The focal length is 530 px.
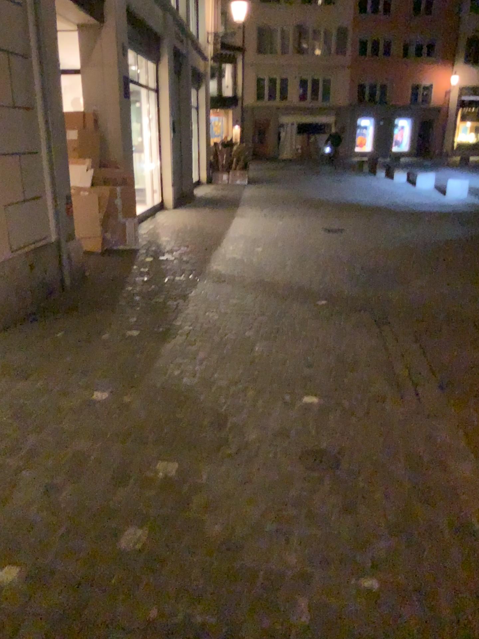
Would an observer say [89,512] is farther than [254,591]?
Yes

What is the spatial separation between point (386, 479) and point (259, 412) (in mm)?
786

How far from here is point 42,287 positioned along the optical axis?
448 centimetres

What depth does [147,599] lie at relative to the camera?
1650 mm

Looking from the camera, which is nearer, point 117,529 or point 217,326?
point 117,529

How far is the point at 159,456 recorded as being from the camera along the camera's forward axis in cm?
238

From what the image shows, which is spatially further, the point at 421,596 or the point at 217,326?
the point at 217,326

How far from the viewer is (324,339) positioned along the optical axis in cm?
392

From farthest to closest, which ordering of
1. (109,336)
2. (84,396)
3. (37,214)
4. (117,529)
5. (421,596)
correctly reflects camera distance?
(37,214) > (109,336) > (84,396) > (117,529) > (421,596)

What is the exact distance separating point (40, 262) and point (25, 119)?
1.12 metres

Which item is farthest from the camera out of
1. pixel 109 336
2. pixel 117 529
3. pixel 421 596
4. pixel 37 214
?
pixel 37 214

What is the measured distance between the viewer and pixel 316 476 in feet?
7.46

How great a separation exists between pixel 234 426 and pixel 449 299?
9.86ft

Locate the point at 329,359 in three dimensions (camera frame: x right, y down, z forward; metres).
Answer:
(0.62, 0.32, 3.56)

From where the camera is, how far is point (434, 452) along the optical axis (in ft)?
8.18

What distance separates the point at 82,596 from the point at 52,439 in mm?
974

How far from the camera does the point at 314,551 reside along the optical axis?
1.86 meters

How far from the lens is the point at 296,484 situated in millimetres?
2221

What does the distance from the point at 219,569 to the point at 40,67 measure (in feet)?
13.3

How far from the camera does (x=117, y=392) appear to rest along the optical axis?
118 inches

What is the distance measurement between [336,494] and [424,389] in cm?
125

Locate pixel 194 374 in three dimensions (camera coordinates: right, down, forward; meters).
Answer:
(-0.27, 0.38, 3.26)

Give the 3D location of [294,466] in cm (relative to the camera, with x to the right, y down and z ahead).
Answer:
(25, 69, 234)
